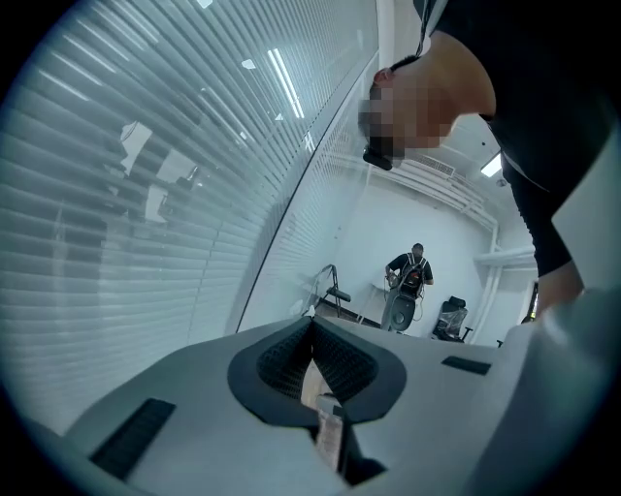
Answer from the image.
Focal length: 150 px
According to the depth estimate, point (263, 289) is 500 mm from the camera.
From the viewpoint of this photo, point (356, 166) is 1116 mm away.
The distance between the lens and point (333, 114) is 428 mm.
